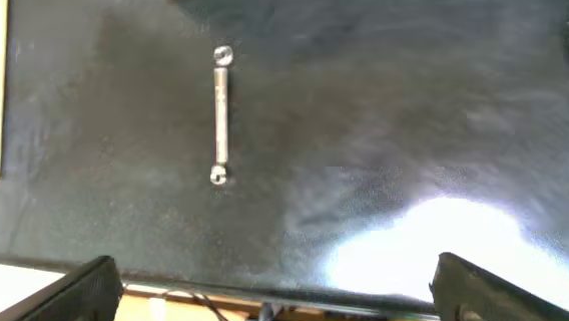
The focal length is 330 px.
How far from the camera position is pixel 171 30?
49.8 cm

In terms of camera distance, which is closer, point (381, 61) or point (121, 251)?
point (381, 61)

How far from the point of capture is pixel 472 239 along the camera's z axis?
0.363 metres

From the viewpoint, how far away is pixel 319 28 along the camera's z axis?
43.2 centimetres

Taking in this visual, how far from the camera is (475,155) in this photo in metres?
0.369

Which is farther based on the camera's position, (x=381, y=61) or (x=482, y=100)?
(x=381, y=61)

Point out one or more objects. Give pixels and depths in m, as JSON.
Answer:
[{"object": "wrench", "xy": [220, 114], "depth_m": 0.455}]

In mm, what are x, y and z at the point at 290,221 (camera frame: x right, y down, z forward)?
(7, 78, 420)

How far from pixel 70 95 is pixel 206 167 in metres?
0.304

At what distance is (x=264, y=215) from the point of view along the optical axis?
43.1 centimetres

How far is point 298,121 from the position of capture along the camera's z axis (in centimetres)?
42.9

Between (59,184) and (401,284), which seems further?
(59,184)

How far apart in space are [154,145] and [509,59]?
47.2cm

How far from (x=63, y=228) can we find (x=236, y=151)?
0.341 m

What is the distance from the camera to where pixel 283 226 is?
16.61 inches

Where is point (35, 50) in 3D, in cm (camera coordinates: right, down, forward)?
(-47.0, -20.7, 58.0)

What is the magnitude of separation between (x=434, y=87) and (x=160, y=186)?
393mm

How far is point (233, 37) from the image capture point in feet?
1.530
